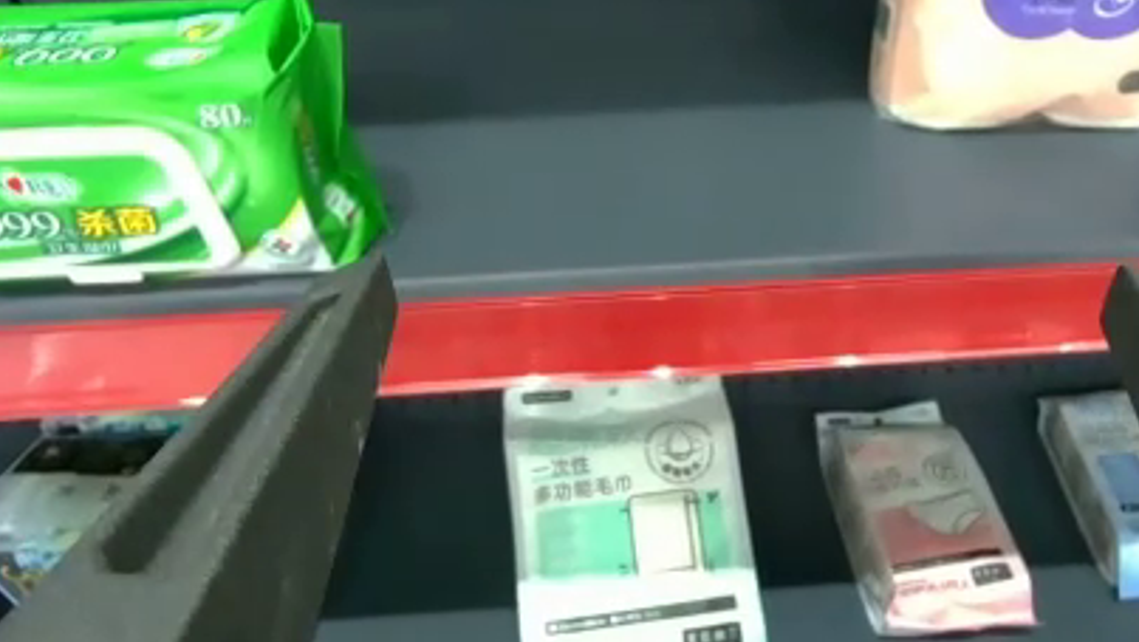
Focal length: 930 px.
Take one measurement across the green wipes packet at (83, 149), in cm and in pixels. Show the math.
True span ≈ 11.6 cm
Edge pixels: (77, 4), (89, 286)
Apparent span = √((89 - 77)² + (286 - 4)²) = 282 px
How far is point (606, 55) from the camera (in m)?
0.551
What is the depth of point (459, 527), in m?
0.814
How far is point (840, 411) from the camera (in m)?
0.858
